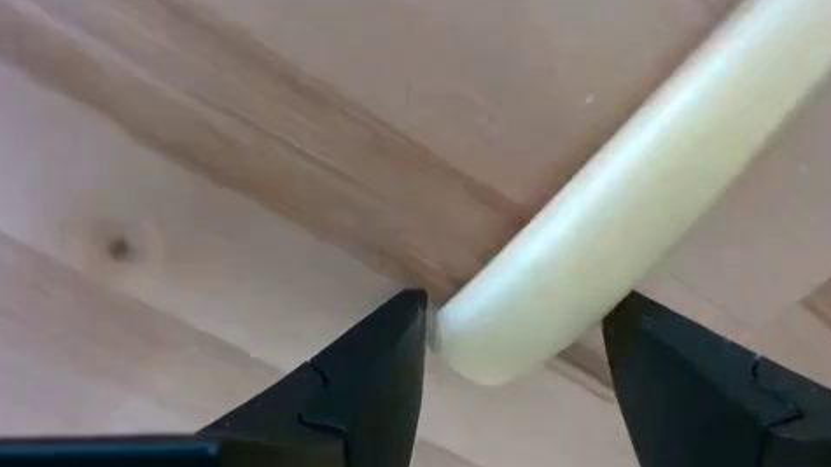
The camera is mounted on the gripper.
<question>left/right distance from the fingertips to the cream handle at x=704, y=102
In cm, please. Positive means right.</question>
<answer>2.4</answer>
